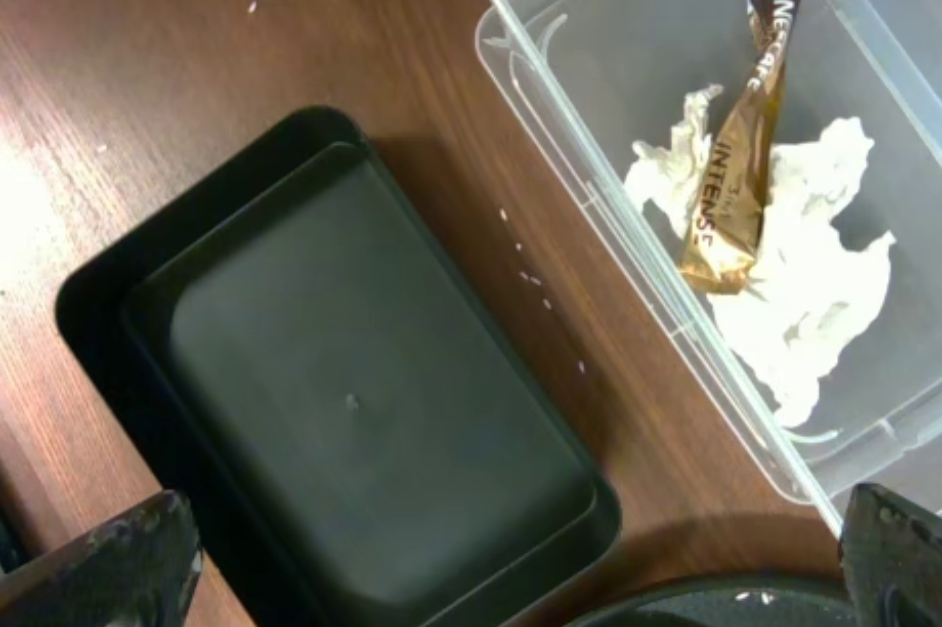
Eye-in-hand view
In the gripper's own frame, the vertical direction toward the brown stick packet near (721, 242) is down.
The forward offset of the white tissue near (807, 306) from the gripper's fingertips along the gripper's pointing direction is 23.1 centimetres.
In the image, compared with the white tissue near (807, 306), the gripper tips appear lower.
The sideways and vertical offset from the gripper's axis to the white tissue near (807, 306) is 14.5 centimetres to the right and 8.6 centimetres down.
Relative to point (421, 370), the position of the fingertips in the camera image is lower.
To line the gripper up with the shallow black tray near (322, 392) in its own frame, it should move 11.3 centimetres to the left and 14.3 centimetres down.
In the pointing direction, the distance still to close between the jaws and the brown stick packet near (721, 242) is 23.8 centimetres.
